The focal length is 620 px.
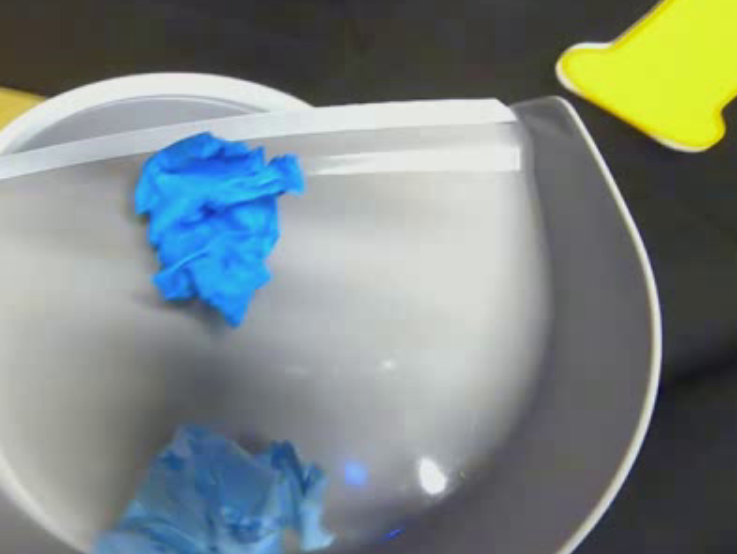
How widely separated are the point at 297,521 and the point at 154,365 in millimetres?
55

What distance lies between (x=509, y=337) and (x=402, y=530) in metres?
0.058

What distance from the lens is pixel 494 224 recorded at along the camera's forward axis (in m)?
0.157

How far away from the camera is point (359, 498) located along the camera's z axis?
130mm

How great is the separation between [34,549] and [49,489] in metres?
0.019

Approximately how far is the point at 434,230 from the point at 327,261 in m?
0.029

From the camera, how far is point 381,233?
154 mm

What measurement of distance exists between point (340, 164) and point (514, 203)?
0.048 m

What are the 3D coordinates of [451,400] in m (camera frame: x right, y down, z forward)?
(0.021, 0.033, 0.141)

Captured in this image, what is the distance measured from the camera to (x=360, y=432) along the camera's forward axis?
0.136 metres

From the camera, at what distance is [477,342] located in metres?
0.147

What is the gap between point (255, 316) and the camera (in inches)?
5.73

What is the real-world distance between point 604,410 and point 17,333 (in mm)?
145

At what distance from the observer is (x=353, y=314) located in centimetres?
14.7

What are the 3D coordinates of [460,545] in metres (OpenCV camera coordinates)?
(0.022, 0.061, 0.113)

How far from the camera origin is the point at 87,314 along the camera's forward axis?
142mm

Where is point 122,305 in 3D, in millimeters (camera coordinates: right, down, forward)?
(-62, 8, 144)

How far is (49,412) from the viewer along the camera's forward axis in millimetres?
130
